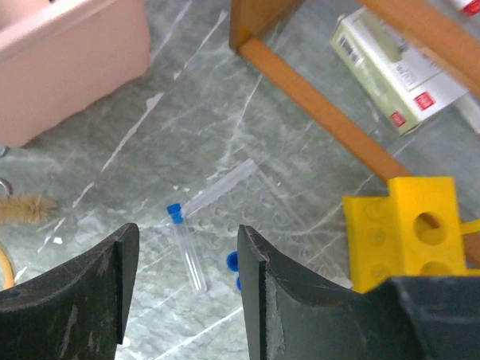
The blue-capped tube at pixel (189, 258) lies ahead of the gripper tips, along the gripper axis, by 7.2 cm.
